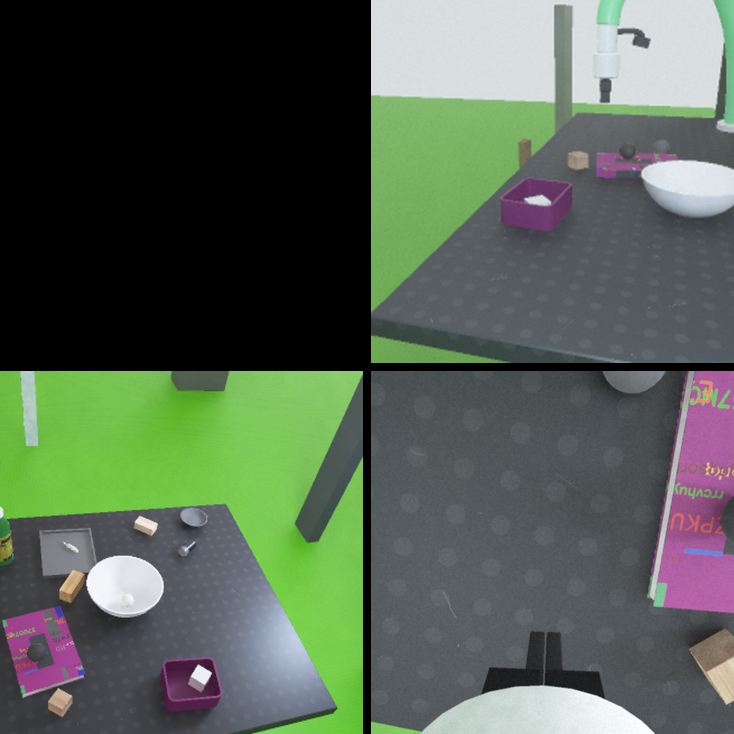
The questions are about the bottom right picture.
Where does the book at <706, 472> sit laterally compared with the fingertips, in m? right: 0.10m
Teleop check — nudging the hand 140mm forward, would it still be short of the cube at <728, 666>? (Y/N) N
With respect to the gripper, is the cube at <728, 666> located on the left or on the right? right
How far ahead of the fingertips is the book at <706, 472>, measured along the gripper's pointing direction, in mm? 106mm
